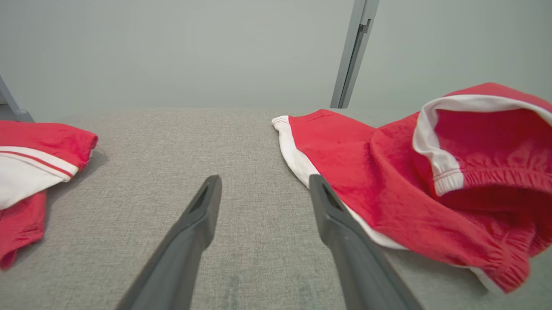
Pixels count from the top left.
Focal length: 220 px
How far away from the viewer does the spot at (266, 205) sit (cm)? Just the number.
20.1
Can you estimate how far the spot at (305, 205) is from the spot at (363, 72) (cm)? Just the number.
62.9
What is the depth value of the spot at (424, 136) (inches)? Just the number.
7.9
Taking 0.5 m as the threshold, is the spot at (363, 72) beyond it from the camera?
Yep
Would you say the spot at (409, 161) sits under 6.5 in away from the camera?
Nope
